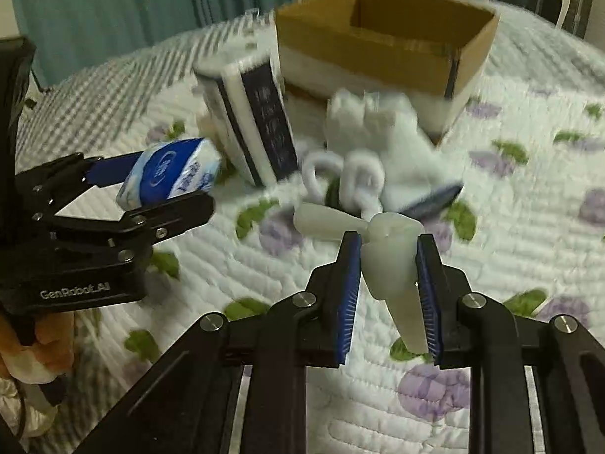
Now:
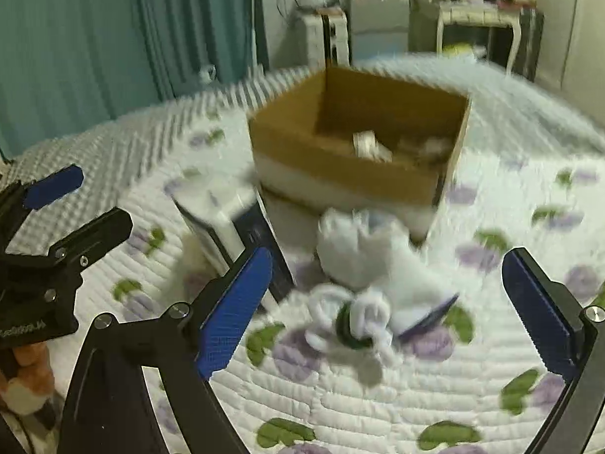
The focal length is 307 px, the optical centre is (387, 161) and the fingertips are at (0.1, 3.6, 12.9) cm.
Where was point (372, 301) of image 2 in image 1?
[364, 164]
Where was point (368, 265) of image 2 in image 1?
[370, 142]
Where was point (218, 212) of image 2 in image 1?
[228, 64]
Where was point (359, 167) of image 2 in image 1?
[373, 50]
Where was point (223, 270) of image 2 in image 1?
[228, 137]
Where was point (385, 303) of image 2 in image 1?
[378, 169]
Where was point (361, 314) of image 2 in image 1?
[351, 179]
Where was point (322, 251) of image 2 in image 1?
[329, 132]
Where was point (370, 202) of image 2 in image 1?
[384, 87]
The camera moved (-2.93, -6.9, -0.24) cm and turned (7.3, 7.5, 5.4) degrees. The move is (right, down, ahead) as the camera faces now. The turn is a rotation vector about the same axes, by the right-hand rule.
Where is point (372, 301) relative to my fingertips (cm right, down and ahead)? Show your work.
Match in image 1: (364, 164)
Lens distortion: too large to triangulate
Estimated depth ~ 19.6 cm
Right of the camera ~ -1.1 cm
Down from the camera ~ 9.7 cm
From the fingertips = (right, down, depth) - fingertips = (-1.1, 9.7, 19.6) - (0.1, 3.6, 12.9) = (-1.2, 6.1, 6.7) cm
Would closing now pinch that exact spot? no
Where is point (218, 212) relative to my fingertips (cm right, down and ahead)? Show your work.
Match in image 1: (228, 64)
Lens distortion: too large to triangulate
Estimated depth ~ 18.9 cm
Right of the camera ~ -11.8 cm
Down from the camera ~ 3.6 cm
From the fingertips = (right, down, depth) - fingertips = (-11.8, 3.6, 18.9) - (0.1, 3.6, 12.9) = (-11.9, 0.0, 6.0) cm
Would closing now pinch that exact spot? no
